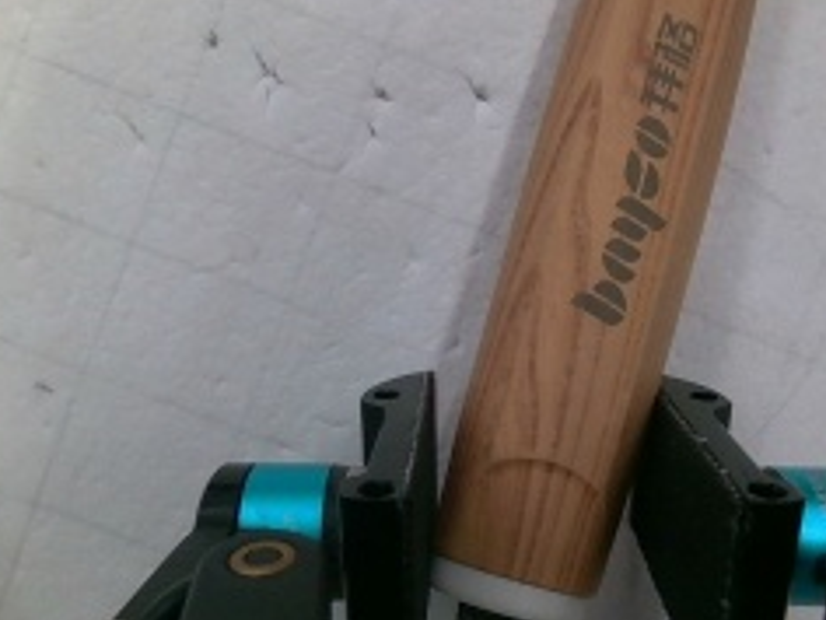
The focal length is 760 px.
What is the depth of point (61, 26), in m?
0.107
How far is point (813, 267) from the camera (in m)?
0.113
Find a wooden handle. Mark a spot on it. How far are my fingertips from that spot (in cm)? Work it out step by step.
Where the fingertips would meet: at (530, 453), depth ≈ 11.4 cm
Wooden handle: at (607, 229), depth ≈ 7.9 cm
Forward = object depth - fingertip depth = 7.9 - 11.4 = -3.5 cm
Right of the fingertips ≈ 0.5 cm
Down from the fingertips ≈ -2.6 cm
Total distance = sqrt(forward^2 + right^2 + down^2) = sqrt((-3.5)^2 + 0.5^2 + (-2.6)^2) = 4.4 cm
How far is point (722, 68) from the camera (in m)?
0.083
